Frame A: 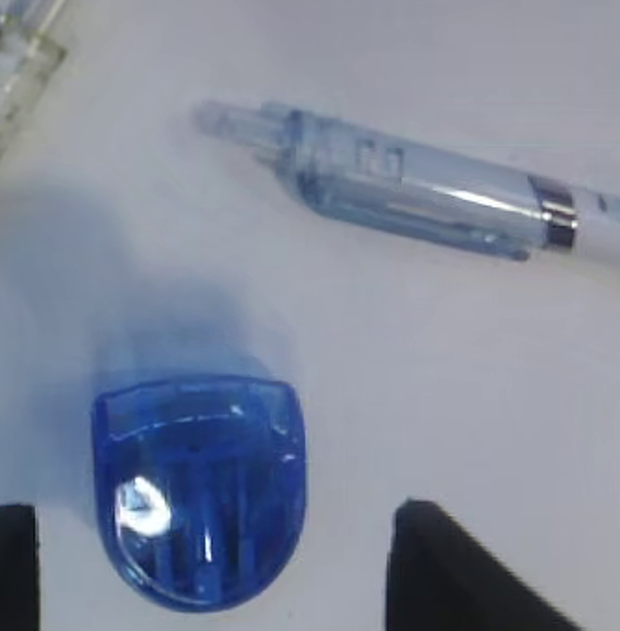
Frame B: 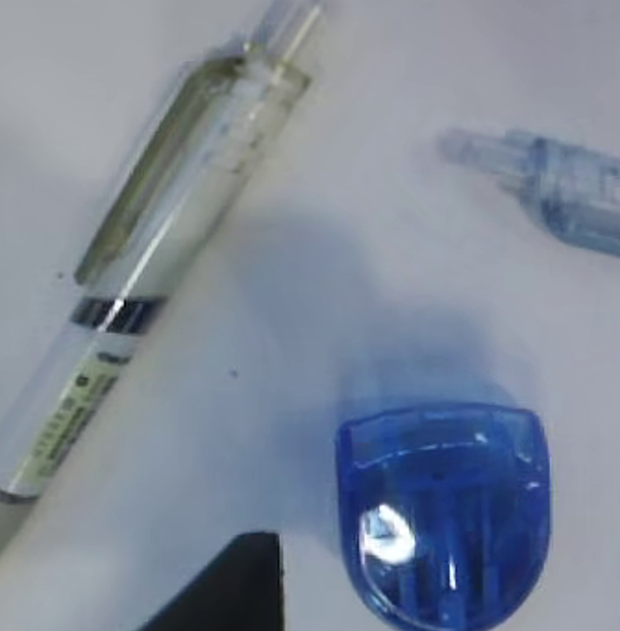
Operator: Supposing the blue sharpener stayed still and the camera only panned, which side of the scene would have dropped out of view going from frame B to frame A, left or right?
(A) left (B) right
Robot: A
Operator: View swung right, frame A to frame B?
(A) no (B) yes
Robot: A
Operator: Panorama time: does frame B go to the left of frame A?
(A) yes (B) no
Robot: A
